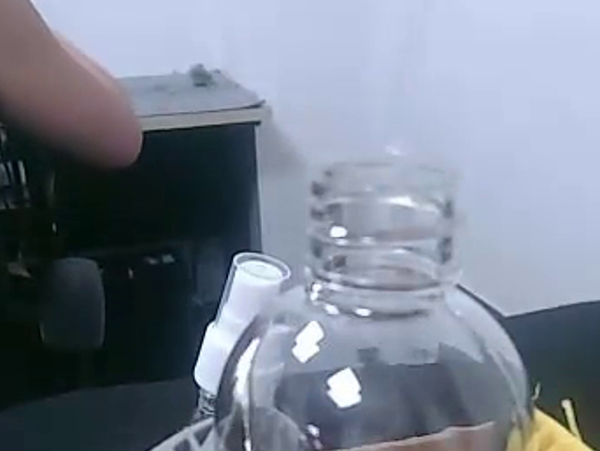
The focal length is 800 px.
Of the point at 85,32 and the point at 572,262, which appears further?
the point at 85,32

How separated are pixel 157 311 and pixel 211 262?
176mm

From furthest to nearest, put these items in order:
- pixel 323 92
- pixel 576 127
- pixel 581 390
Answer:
1. pixel 323 92
2. pixel 576 127
3. pixel 581 390

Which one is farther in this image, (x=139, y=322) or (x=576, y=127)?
(x=139, y=322)

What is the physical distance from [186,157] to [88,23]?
406 millimetres

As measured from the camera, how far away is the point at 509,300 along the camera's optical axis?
133.1 centimetres

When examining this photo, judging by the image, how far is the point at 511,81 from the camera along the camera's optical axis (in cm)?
123.2

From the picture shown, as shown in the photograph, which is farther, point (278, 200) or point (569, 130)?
point (278, 200)

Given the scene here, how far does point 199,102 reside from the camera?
1834 mm

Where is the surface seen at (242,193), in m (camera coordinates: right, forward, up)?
(-0.131, 1.854, 0.072)

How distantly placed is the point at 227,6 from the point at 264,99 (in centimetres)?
23.1

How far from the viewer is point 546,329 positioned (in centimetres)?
53.4

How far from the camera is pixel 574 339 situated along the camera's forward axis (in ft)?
1.704

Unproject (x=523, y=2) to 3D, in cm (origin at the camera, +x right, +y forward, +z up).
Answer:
(32.8, 118.3, 32.5)

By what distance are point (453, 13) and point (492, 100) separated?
173 mm

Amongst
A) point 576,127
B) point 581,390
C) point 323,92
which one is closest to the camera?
point 581,390

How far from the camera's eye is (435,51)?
1.417m

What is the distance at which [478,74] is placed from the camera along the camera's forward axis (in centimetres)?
131.0

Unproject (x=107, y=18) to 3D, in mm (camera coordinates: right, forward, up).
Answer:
(-443, 1923, 477)

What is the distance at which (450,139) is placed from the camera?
1.419 m

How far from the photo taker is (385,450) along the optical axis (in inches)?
3.84

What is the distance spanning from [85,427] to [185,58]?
63.59 inches

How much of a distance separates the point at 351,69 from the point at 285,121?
0.258 meters
